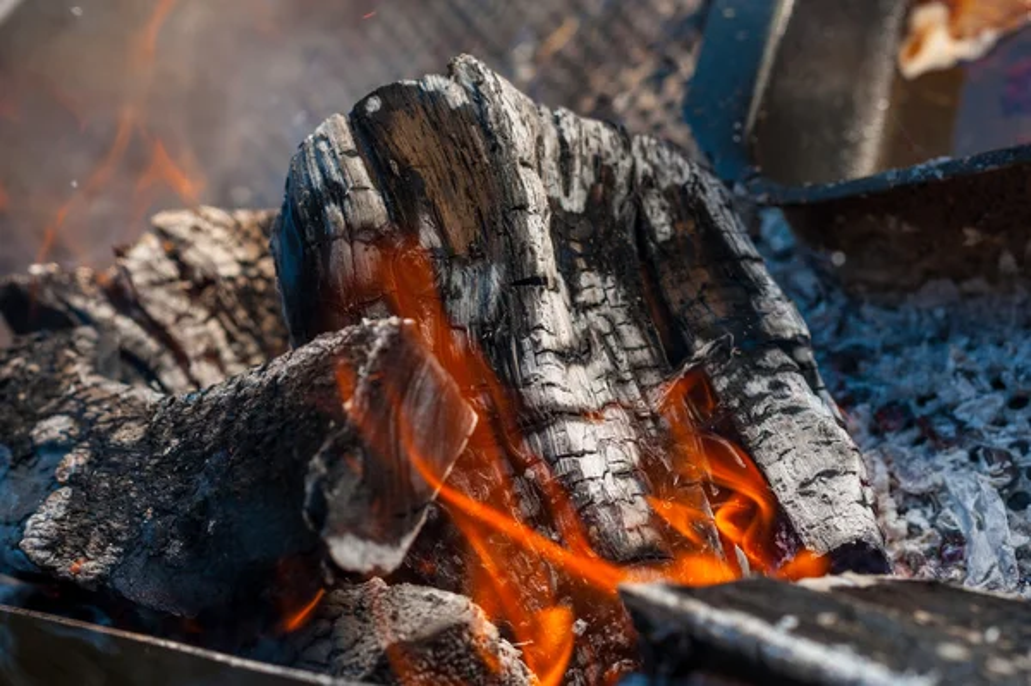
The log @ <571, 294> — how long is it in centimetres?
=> About 28.7 cm.
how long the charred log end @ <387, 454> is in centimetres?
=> About 8.2 cm.
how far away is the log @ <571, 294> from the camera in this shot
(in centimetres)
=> About 46.7 cm.
